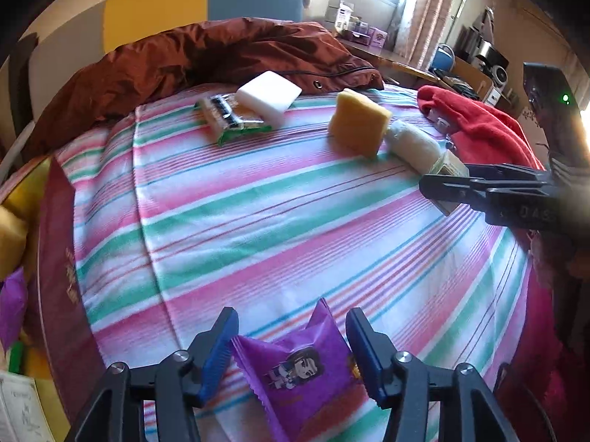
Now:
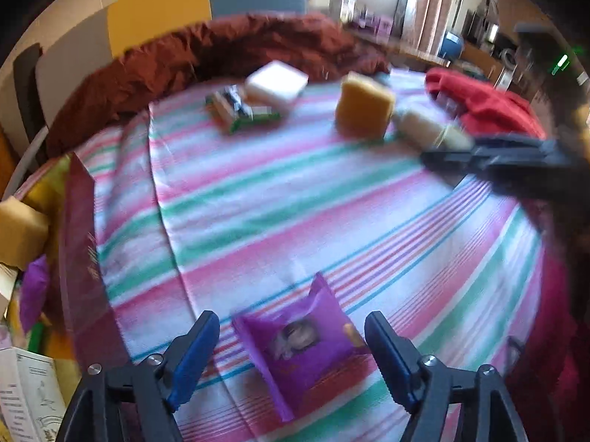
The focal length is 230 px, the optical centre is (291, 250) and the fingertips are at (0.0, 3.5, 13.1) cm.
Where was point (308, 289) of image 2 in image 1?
[303, 319]
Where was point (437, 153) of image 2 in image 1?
[434, 178]
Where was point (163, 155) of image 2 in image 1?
[147, 164]
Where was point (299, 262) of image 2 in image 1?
[290, 290]
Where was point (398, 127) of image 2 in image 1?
[391, 145]
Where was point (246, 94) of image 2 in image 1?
[237, 103]
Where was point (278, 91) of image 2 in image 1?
[271, 102]
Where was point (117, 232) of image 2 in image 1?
[97, 248]
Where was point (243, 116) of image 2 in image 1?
[233, 127]
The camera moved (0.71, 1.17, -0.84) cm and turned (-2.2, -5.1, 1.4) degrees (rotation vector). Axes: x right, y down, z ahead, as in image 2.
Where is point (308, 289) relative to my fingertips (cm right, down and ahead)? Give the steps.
In image 1: (303, 319)
Lens distortion: too large to triangulate
Depth ≈ 13.8 cm
Right of the camera = (x − centre x) × depth ÷ focal length = (308 − 291) × 13.8 ÷ 230 = 1.0 cm
Down from the camera = (y − centre y) × depth ÷ focal length = (289 − 250) × 13.8 ÷ 230 = 2.3 cm
From the fingertips = (right, down, depth) − fingertips = (1.0, 2.3, 13.8) − (0.0, 3.5, 13.1) = (1.0, -1.2, 0.7) cm
Would closing now pinch that exact spot? maybe
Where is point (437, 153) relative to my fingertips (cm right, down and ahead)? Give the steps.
In image 1: (434, 178)
Lens distortion: too large to triangulate
Depth ≈ 12.4 cm
Right of the camera ≈ 10.0 cm
Down from the camera ≈ -6.6 cm
From the fingertips = (right, down, depth) − fingertips = (10.0, -6.6, 12.4) − (0.0, 3.5, 13.1) = (10.0, -10.1, -0.7) cm
Would closing now pinch that exact spot? no
